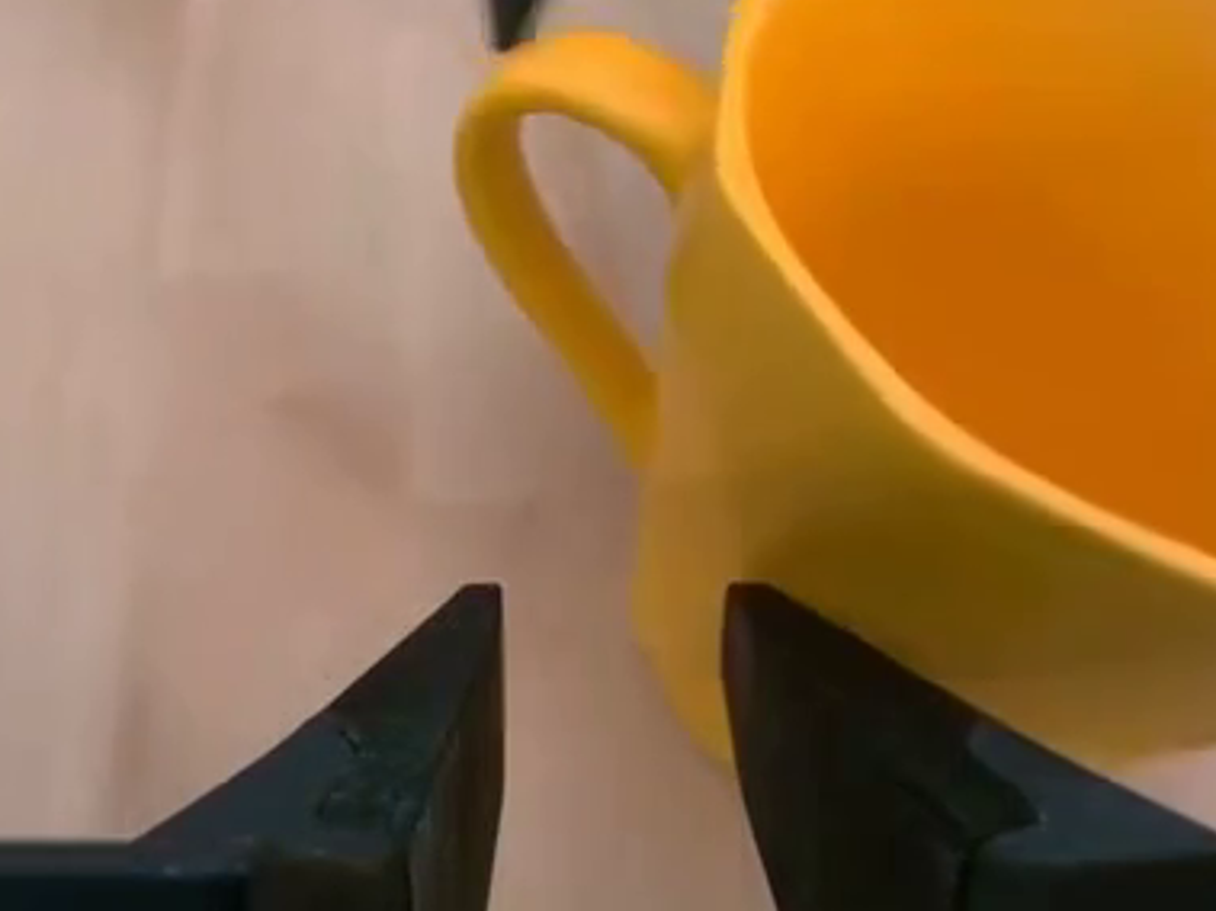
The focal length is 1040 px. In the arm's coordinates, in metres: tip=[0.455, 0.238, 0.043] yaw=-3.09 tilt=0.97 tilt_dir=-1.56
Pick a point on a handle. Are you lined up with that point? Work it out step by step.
Handle: at (588, 78)
Going straight down, the gripper lands at: (581, 777)
Gap right in the image ≈ -0.005 m
Gap up in the image ≈ 0.053 m
Image right, in the arm's axes = (cos(yaw), sin(yaw)) = (cos(-3.09), sin(-3.09)) = (-0.999, -0.052)
Image up, in the arm's axes = (-sin(yaw), cos(yaw)) = (0.052, -0.999)
Move = gap right × image right + gap up × image up = -0.005 × (-0.999, -0.052) + 0.053 × (0.052, -0.999) = (0.008, -0.053) m
New position = tip + move = (0.455, 0.238) + (0.008, -0.053) = (0.463, 0.185) m
Length of the move = √(0.008² + (-0.053)²) = 0.054 m
Lined up (within 0.02 m)? 0.054 ≥ 0.02, so no
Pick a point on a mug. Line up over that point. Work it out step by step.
Mug: at (1095, 399)
Going straight down, the gripper lands at: (581, 777)
Gap right in the image ≈ 0.071 m
Gap up in the image ≈ 0.041 m
Image right, in the arm's axes = (cos(yaw), sin(yaw)) = (cos(-3.09), sin(-3.09)) = (-0.999, -0.052)
Image up, in the arm's axes = (-sin(yaw), cos(yaw)) = (0.052, -0.999)
Move = gap right × image right + gap up × image up = 0.071 × (-0.999, -0.052) + 0.041 × (0.052, -0.999) = (-0.069, -0.045) m
New position = tip + move = (0.455, 0.238) + (-0.069, -0.045) = (0.386, 0.193) m
Length of the move = √((-0.069)² + (-0.045)²) = 0.082 m
Lined up before the move (within 0.02 m)? 0.082 ≥ 0.02, so no
